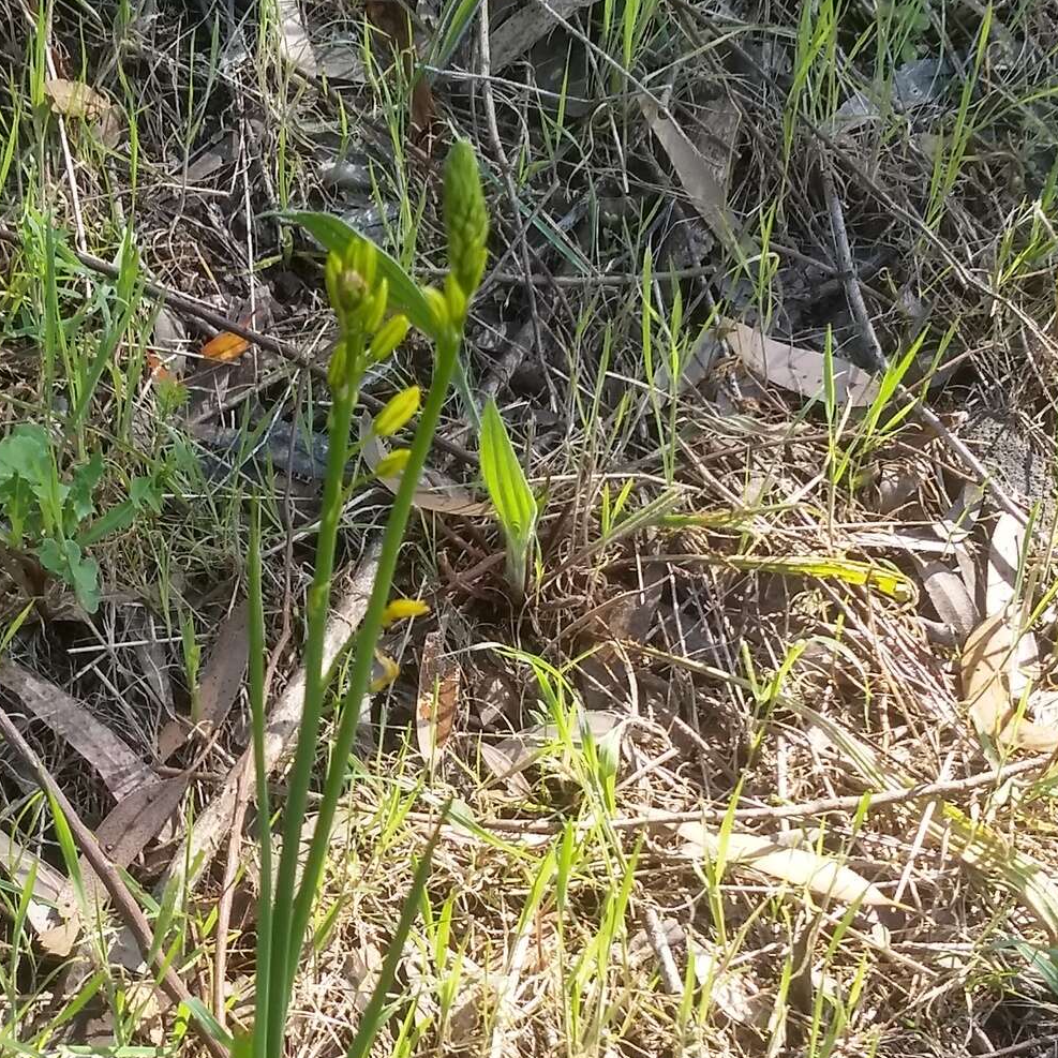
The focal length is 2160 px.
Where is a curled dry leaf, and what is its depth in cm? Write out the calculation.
Pixel: (1014, 664)
Endpoints: (999, 517), (1032, 751)
Span in the image = sqrt((1032 - 999)^2 + (751 - 517)^2) = 236 px
Physical span ≈ 9.7 cm
Distance from the camera = focal length * physical span / span in the image = 2160 * 9.7 / 236 = 88.8 cm
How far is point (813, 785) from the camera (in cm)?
85.5
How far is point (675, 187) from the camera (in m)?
0.985
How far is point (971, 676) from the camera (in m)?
0.887
